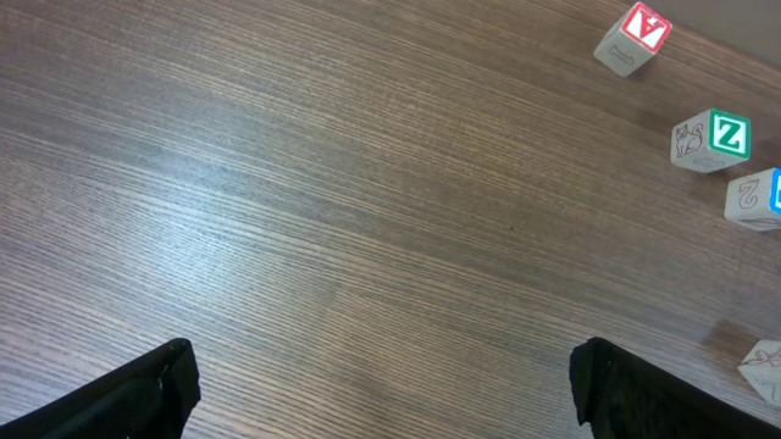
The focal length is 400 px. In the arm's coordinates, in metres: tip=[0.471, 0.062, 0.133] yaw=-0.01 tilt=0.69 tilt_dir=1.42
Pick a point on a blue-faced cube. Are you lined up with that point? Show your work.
Blue-faced cube: pixel (752, 206)
Going straight down, the gripper lands at: (362, 330)
Offset right in the image ≈ 0.255 m
Offset up in the image ≈ 0.081 m
Image right, in the arm's axes = (cos(yaw), sin(yaw)) = (cos(-0.01), sin(-0.01)) = (1.000, -0.010)
Image up, in the arm's axes = (-sin(yaw), cos(yaw)) = (0.010, 1.000)
Move = offset right · image right + offset up · image up = 0.255 · (1.000, -0.010) + 0.081 · (0.010, 1.000) = (0.256, 0.078) m
Target = tip + move = (0.471, 0.062) + (0.256, 0.078) = (0.727, 0.140) m
Length of the move = √(0.256² + 0.078²) = 0.268 m
Lined up (within 0.02 m)? 0.268 ≥ 0.02, so no
